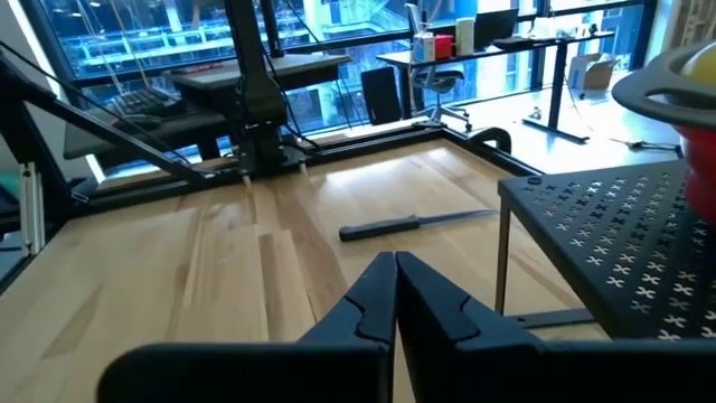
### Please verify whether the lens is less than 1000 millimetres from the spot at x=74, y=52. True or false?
False.

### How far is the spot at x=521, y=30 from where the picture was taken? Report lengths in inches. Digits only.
109.7

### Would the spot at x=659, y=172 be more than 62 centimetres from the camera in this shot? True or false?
False.

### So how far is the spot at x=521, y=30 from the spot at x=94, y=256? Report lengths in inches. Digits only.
122.8

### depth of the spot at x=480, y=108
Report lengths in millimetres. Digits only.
3746

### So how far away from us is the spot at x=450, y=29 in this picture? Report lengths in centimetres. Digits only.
248.9

